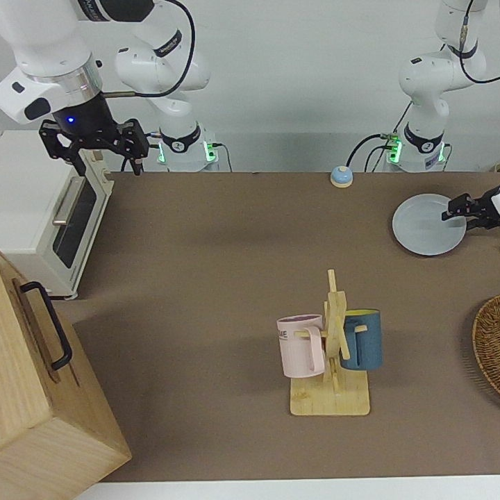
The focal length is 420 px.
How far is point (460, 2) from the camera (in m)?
0.999
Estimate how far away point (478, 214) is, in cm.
99.4
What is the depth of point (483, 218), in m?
1.021
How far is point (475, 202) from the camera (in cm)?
98.6
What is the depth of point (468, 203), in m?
0.971
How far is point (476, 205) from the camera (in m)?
0.981
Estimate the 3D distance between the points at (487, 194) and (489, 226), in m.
0.122
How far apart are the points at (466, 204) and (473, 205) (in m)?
0.023
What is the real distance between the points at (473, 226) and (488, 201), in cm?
13.1
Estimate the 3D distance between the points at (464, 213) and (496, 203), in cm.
13.2
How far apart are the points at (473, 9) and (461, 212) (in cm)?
48.2
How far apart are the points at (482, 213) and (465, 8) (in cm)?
48.7
